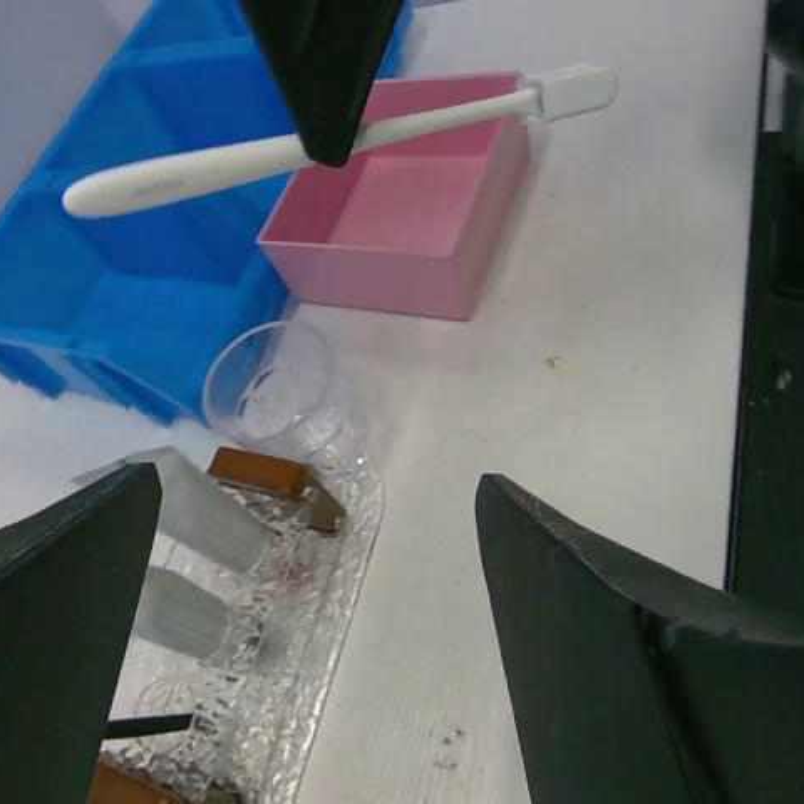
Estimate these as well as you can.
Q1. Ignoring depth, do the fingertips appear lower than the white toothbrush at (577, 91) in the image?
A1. yes

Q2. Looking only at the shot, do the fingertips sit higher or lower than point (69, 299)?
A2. lower

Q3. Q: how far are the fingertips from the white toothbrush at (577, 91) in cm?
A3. 15.8

